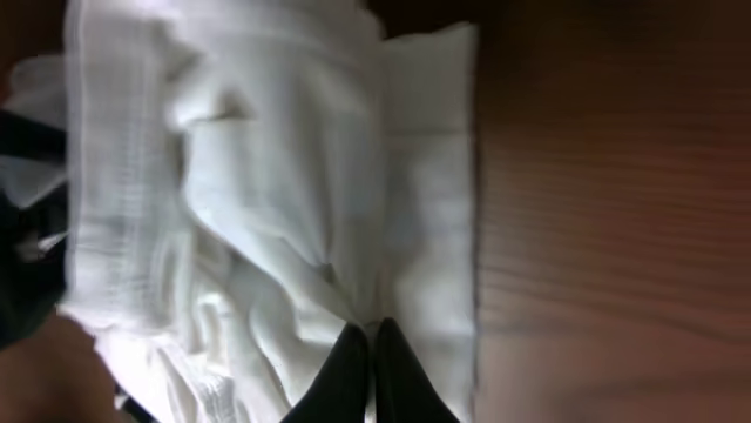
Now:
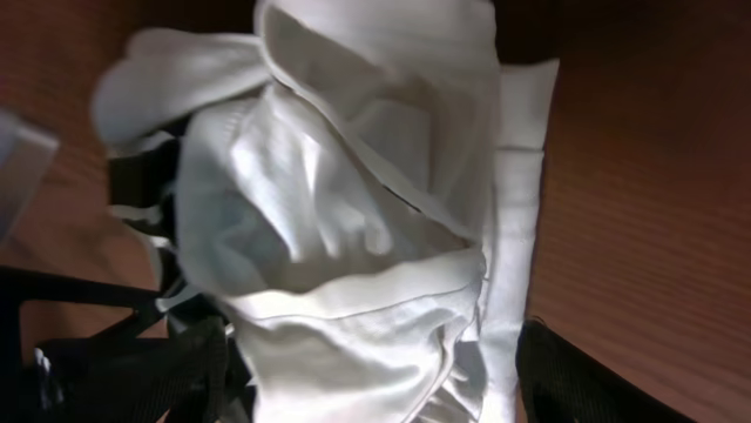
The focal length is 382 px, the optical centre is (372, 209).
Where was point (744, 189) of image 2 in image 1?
[701, 69]
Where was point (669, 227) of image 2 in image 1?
[623, 139]
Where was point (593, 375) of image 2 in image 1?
on the gripper
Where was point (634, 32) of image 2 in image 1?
out of view
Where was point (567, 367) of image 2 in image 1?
on the gripper
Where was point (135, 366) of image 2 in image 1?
on the gripper
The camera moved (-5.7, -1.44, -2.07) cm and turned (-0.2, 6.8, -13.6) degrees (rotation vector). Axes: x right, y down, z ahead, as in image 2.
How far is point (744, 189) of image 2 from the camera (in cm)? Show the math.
Same point in image 1: (701, 69)
Lens distortion: small
Corrected for the turn = (701, 69) rotated by (0.2, -6.8, 13.6) degrees = (650, 149)
Shift in x = 650 - 744 = -94 px
Pixels from centre = 650 - 372 = 278 px
Depth = (focal length × move right - pixels from centre × move ahead) / shift = (382 × (-5.7) - 278 × (-2.07)) / (-94) = (-2177.4 - (-575.46)) / (-94) = -1601.94 / (-94) = 17.0 cm
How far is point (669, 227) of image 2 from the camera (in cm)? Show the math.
Same point in image 1: (623, 139)
Lens distortion: small
Corrected for the turn = (623, 139) rotated by (0.2, -6.8, 13.6) degrees = (572, 194)
Shift in x = 572 - 669 = -97 px
Pixels from centre = 572 - 372 = 200 px
Depth = (focal length × move right - pixels from centre × move ahead) / shift = (382 × (-5.7) - 200 × (-2.07)) / (-97) = (-2177.4 - (-414)) / (-97) = -1763.4 / (-97) = 18.2 cm
